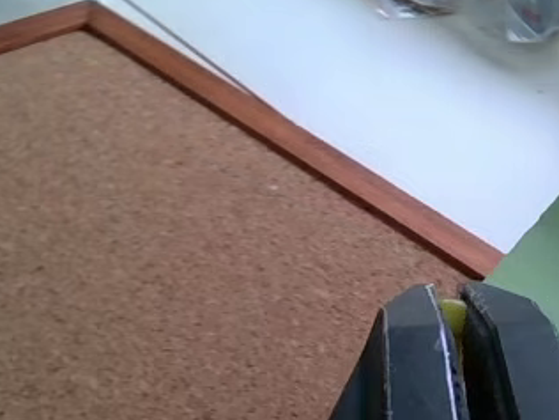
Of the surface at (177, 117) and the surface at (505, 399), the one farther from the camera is the surface at (177, 117).
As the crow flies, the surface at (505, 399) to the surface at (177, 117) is 25.8 cm.
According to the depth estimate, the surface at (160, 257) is 24.6 cm from the camera.
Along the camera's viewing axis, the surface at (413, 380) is 6.8 cm out.
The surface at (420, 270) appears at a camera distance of 25.4 cm.
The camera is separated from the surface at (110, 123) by 30.0 cm.
